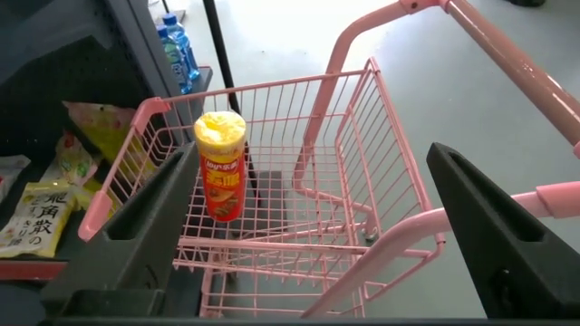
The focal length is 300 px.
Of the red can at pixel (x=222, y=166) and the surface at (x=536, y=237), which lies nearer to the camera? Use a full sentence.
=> Looking at the red can at pixel (x=222, y=166) and the surface at (x=536, y=237), what sits nearer the lens is the surface at (x=536, y=237).
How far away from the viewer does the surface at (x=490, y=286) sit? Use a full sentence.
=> Relative to the camera, the surface at (x=490, y=286) sits at a depth of 8.3 cm.
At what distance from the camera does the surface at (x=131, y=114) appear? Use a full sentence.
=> In this image, the depth of the surface at (x=131, y=114) is roughly 59.9 cm.
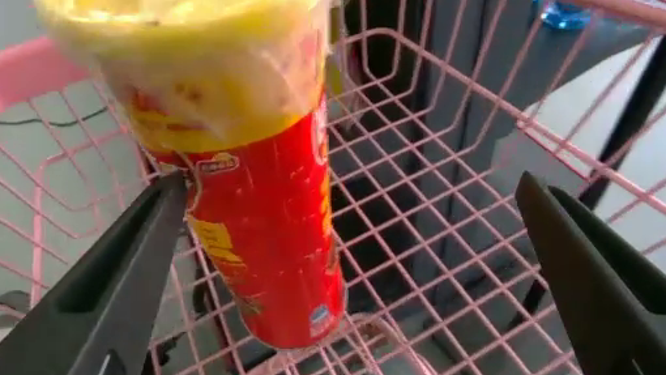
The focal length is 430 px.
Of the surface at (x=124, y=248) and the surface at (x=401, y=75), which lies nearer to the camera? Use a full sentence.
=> Looking at the surface at (x=124, y=248) and the surface at (x=401, y=75), what sits nearer the lens is the surface at (x=124, y=248).
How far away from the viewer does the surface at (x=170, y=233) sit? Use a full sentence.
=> Relative to the camera, the surface at (x=170, y=233) sits at a depth of 11.2 cm.
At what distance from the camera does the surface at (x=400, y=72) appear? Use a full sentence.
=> In this image, the depth of the surface at (x=400, y=72) is roughly 42.7 cm.
